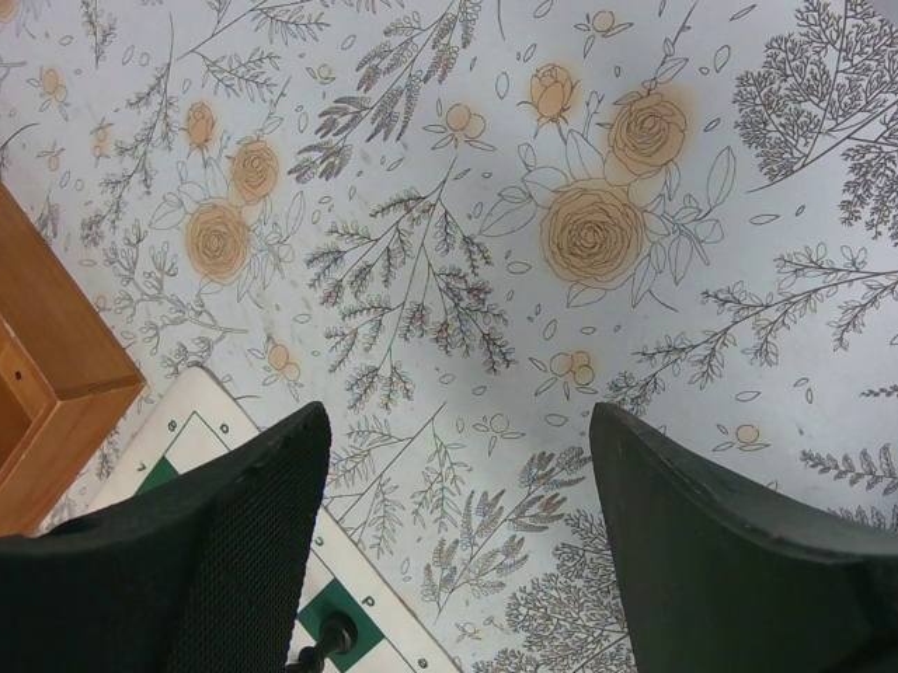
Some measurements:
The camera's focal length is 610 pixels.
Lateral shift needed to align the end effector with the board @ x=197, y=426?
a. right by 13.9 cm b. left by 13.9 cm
b

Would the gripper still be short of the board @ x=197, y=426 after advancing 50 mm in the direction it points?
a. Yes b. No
a

